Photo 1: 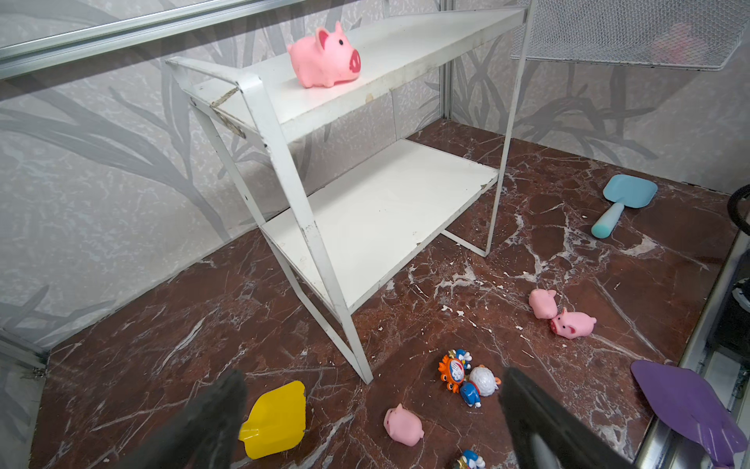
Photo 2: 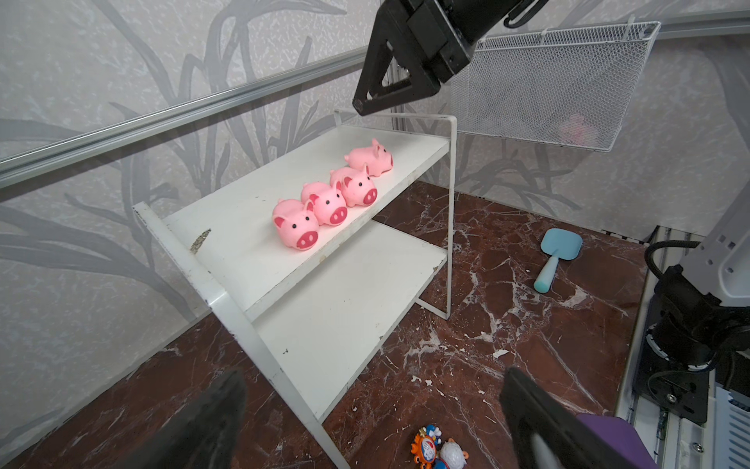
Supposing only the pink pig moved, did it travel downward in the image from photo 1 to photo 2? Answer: yes
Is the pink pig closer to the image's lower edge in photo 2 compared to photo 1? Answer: yes
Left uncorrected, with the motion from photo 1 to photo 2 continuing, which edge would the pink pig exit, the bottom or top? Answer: bottom
